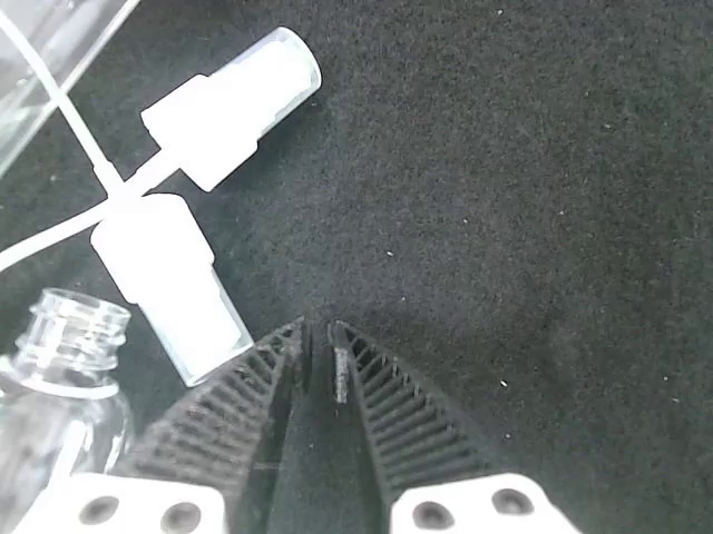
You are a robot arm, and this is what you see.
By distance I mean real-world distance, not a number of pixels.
spatial distance the point at (x=79, y=97) to the point at (x=87, y=99) = 0.2 centimetres
camera-to-point at (x=177, y=353) distance = 12.9 centimetres
the point at (x=87, y=99) observed depth = 13.4 centimetres
distance the point at (x=166, y=233) to the point at (x=417, y=120) = 7.2 centimetres
camera range to the point at (x=680, y=218) = 14.7 centimetres
